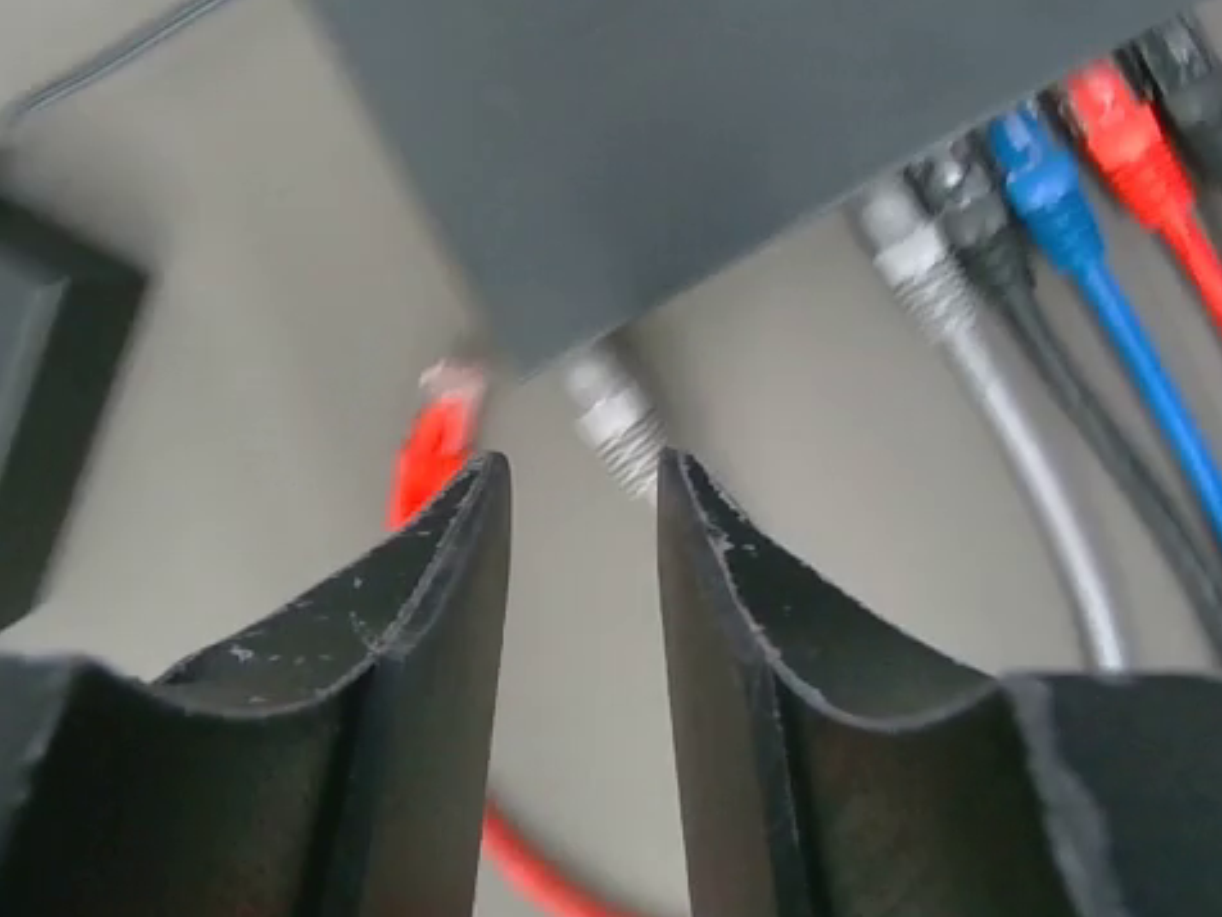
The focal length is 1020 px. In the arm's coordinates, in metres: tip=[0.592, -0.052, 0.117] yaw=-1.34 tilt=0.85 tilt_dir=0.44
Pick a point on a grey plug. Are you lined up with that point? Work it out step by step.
Grey plug: pixel (612, 412)
Spot straight below the gripper: (676, 402)
Gap right in the picture ≈ -0.013 m
Gap up in the picture ≈ -0.001 m
Picture right, in the arm's axes = (cos(yaw), sin(yaw)) = (cos(-1.34), sin(-1.34)) = (0.229, -0.973)
Picture up, in the arm's axes = (-sin(yaw), cos(yaw)) = (0.973, 0.229)
Move = gap right × picture right + gap up × picture up = -0.013 × (0.229, -0.973) + (-0.001) × (0.973, 0.229) = (-0.004, 0.012) m
Target = tip + move = (0.592, -0.052) + (-0.004, 0.012) = (0.588, -0.040) m
Distance to move = √((-0.004)² + 0.012²) = 0.013 m
Lined up (within 0.02 m)? 0.013 < 0.02, so yes
